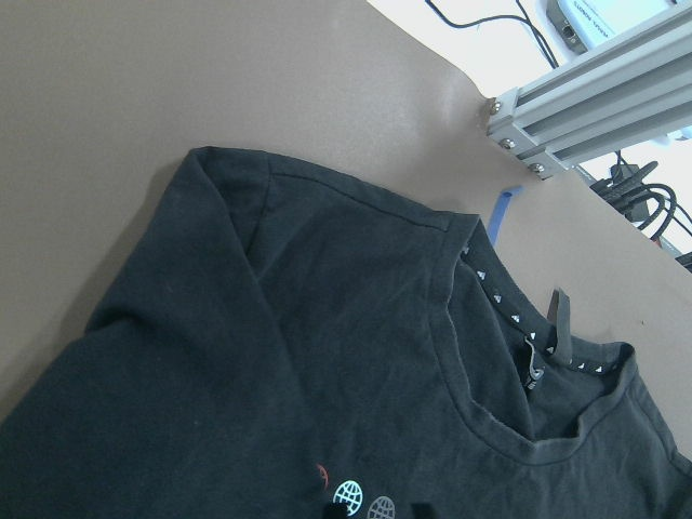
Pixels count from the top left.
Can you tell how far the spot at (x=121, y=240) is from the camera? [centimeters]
22.2 cm.
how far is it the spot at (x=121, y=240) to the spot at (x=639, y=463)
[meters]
0.398 m.
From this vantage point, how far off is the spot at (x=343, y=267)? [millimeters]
278 mm.
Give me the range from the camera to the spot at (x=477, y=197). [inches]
13.4 in.
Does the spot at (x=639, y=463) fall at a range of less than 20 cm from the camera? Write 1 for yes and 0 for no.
0
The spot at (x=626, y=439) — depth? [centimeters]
38.0 cm.
